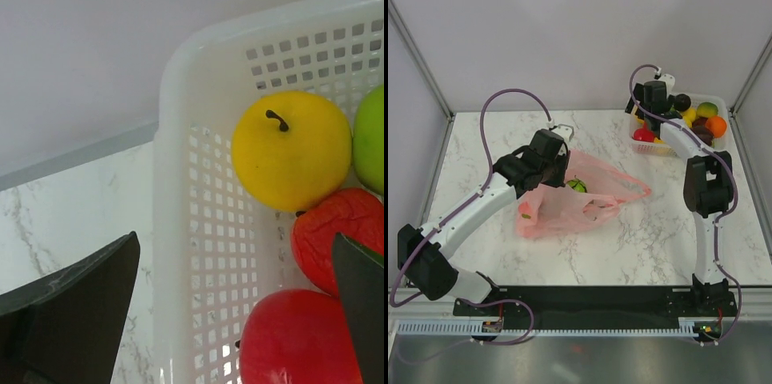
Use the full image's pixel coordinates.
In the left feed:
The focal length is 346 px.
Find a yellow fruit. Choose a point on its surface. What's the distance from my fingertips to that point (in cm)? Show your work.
Where the fingertips would meet: pixel (233, 243), depth ≈ 14.9 cm
Yellow fruit: pixel (290, 149), depth ≈ 20.3 cm
Ahead = object depth − fingertip depth = 20.3 − 14.9 = 5.4 cm
Right of the fingertips ≈ 3.3 cm
Down from the fingertips ≈ -4.8 cm
Total distance = √(ahead² + right² + down²) = √(5.4² + 3.3² + (-4.8)²) = 7.9 cm
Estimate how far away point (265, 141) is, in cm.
20.7
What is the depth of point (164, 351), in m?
0.178
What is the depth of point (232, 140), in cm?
22.1
